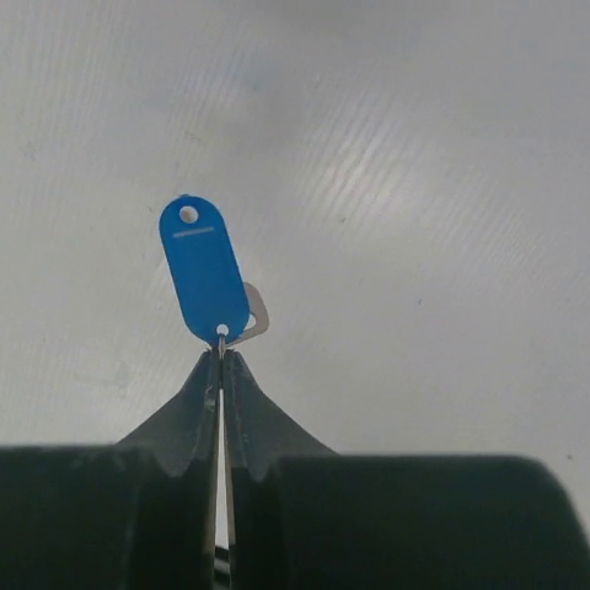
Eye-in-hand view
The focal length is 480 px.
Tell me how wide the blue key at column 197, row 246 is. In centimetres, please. 2.1cm
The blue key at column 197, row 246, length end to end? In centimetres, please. 4.2cm
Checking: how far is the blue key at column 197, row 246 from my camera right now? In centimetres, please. 15.1cm
